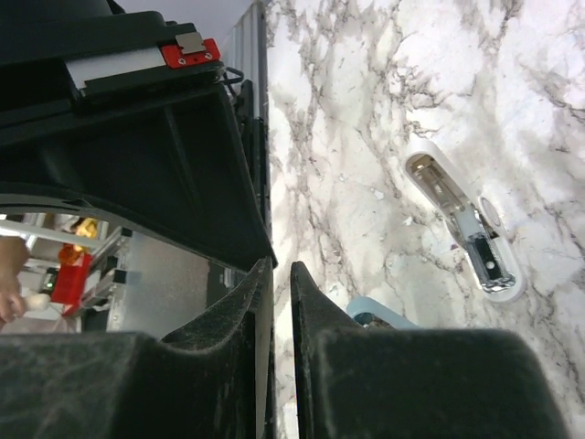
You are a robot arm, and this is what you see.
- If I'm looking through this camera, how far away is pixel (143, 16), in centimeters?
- About 11.4 centimeters
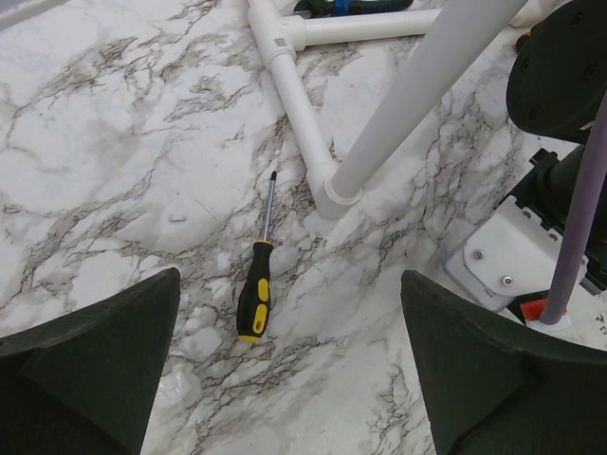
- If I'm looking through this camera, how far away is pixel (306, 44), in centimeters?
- About 39.6 centimeters
